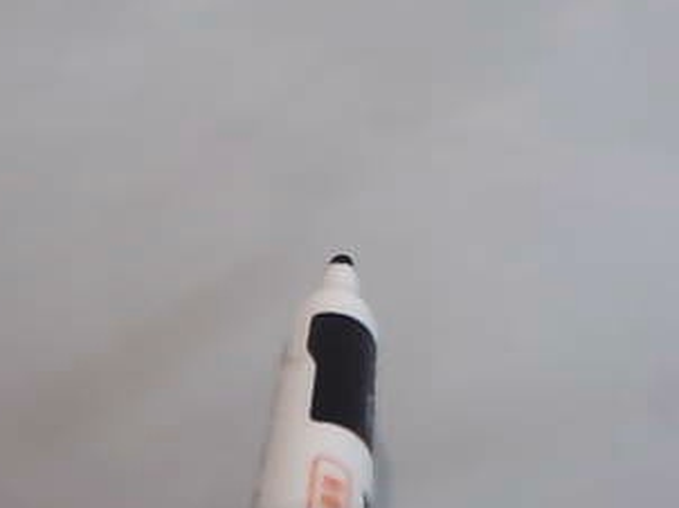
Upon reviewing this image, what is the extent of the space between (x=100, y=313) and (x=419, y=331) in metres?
0.11

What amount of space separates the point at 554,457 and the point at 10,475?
8.72 inches

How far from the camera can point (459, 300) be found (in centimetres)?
28.3

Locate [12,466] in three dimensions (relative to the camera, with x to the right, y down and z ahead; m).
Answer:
(-0.124, 0.081, 0.398)

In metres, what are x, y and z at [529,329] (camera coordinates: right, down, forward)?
(0.051, 0.020, 0.276)

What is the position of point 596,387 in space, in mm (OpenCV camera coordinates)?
(69, 36, 272)

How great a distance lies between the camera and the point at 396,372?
0.980 feet

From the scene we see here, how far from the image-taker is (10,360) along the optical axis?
0.37m

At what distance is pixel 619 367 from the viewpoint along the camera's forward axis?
267mm

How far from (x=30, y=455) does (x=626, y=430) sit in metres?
0.23

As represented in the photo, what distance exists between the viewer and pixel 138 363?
34.2 centimetres

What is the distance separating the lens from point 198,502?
36.0 cm

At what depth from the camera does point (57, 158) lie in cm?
33.1

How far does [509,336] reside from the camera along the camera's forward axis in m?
0.28

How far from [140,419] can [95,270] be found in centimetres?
5.5

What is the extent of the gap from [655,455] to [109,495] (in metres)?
0.20

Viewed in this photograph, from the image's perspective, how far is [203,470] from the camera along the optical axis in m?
0.35
